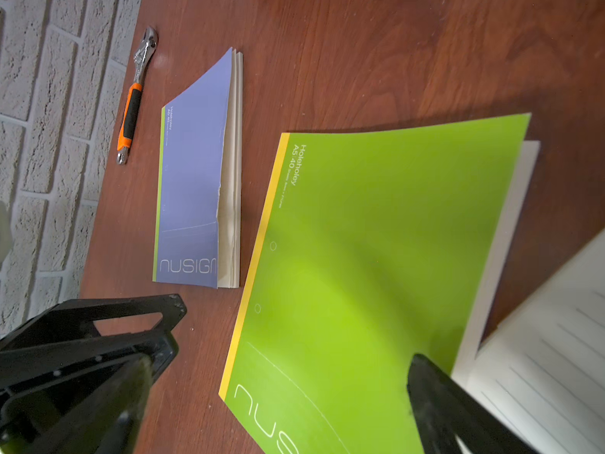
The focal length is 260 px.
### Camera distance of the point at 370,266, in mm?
~154 mm.

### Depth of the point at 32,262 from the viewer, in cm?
~45.3 cm.

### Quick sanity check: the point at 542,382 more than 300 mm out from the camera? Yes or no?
No.

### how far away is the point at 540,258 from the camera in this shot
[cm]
~11.8 cm.

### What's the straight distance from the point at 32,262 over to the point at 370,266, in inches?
~25.0 in.

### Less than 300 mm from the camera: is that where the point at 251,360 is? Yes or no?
Yes.

